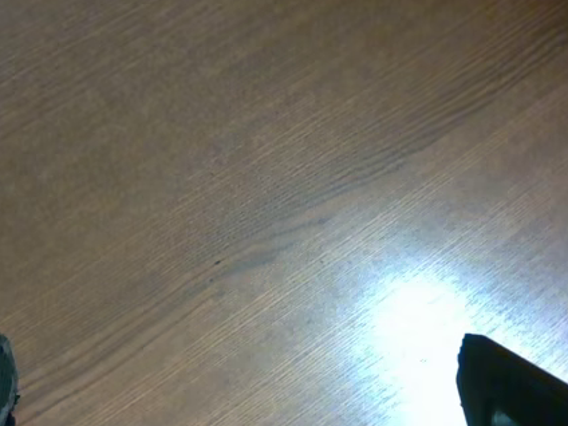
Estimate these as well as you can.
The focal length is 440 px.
1. How big is the depth gap between pixel (488, 328) and pixel (81, 192) (centimetres)? A rough figure will do.
9
2. What's the depth to pixel (194, 235) (centimetres)? A rough figure will do.
30
3. Could you tell me how far apart pixel (125, 271) and pixel (488, 328) really are (centimetres)? A rough figure will do.
29
4. Say whether pixel (446, 55) is located less than 20 centimetres from the camera that shot this.
no
5. Where along the depth axis is pixel (503, 189), counting from the camera (centimetres)? A rough figure will do.
38
